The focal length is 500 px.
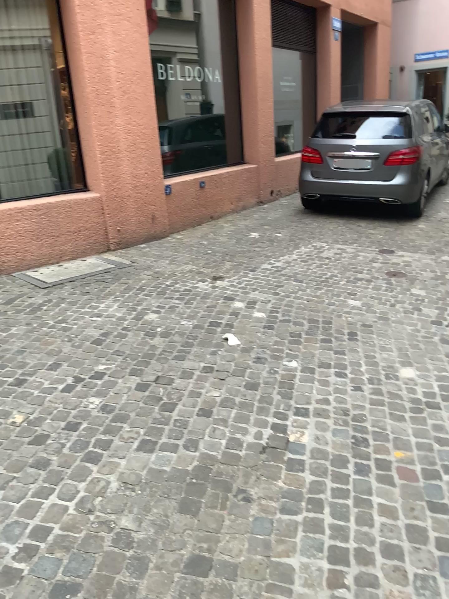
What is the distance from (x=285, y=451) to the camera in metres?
2.37

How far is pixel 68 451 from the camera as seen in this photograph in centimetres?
232

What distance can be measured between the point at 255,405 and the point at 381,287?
2.21 meters

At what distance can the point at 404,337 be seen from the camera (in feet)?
11.7

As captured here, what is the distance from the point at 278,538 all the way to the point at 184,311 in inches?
87.8

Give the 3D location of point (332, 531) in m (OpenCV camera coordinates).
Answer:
(0.42, 0.93, 1.93)

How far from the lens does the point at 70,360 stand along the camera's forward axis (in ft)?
10.3

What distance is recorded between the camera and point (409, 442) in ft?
8.07

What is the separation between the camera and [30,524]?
1.93 meters

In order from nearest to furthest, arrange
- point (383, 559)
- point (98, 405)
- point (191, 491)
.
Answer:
point (383, 559), point (191, 491), point (98, 405)

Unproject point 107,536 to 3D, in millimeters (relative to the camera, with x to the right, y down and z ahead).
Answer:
(-441, 924, 1893)

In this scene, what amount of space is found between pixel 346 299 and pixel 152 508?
2673mm

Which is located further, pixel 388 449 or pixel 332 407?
pixel 332 407

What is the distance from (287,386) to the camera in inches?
115

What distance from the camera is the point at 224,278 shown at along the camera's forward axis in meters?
4.65

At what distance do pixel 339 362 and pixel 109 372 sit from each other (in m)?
1.44

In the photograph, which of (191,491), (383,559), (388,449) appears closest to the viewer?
(383,559)

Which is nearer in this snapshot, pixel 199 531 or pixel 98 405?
pixel 199 531

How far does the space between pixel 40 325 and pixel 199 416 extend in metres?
1.62

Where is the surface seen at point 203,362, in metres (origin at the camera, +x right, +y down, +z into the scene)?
(-0.13, 0.44, 3.16)

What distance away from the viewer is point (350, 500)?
6.83 feet

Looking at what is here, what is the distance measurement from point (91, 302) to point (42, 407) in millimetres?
1519
